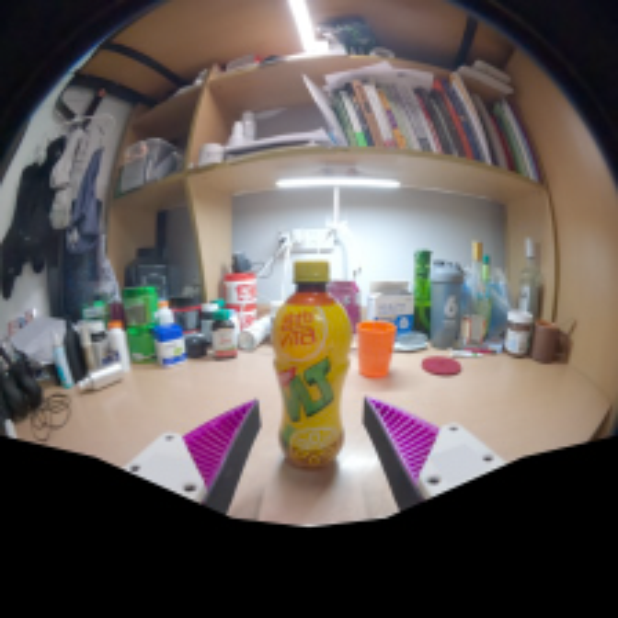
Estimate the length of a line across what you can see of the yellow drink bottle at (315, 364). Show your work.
Real size ≈ 6.1 cm
Edges: (274, 364), (349, 364)
Size in pixels = 349 − 274 = 75 px
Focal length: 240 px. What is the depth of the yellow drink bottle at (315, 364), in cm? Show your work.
Distance = focal length × real size / size in pixels = 240 × 6.1 / 75 = 19.5 cm
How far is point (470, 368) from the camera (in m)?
0.423
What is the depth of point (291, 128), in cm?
76.2
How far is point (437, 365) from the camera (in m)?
0.450
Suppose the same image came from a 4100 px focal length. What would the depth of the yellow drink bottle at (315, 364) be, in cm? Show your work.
Distance = focal length × real size / size in pixels = 4100 × 6.1 / 75 = 333.5 cm
